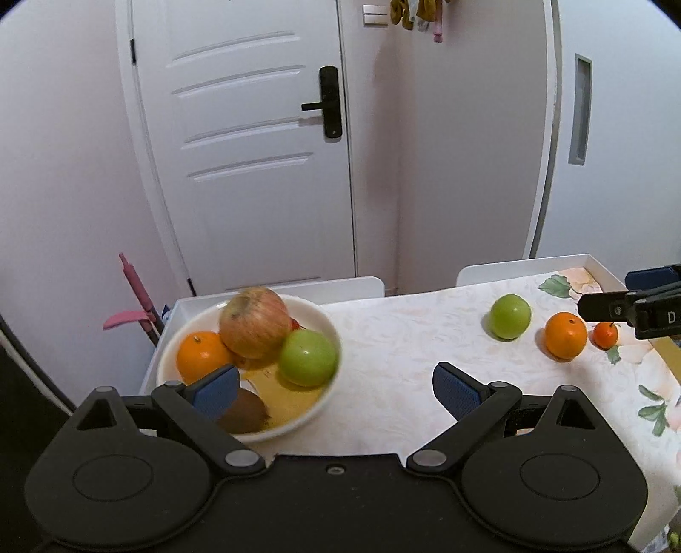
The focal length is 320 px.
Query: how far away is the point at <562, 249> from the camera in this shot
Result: 19.6 inches.
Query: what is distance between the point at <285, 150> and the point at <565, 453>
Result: 46.8 inches.
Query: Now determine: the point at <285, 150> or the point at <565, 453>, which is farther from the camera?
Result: The point at <285, 150>.
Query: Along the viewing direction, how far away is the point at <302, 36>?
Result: 32.4 inches.
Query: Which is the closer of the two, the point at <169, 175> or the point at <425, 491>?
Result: The point at <425, 491>.
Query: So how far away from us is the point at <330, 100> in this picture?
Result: 37.9 inches.
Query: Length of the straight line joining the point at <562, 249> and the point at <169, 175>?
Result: 50.1 inches.
